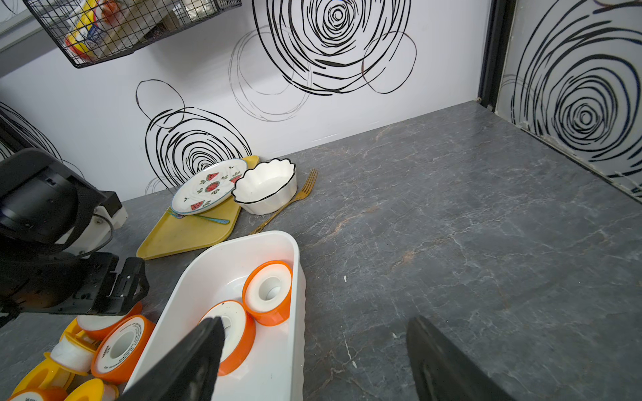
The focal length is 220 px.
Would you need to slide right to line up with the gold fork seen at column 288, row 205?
no
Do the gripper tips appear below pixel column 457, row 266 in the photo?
yes
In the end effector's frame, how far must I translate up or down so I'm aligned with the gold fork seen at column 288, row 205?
down: 11.9 cm
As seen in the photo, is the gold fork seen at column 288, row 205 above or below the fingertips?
above
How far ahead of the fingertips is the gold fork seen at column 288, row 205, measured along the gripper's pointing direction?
33.0 cm
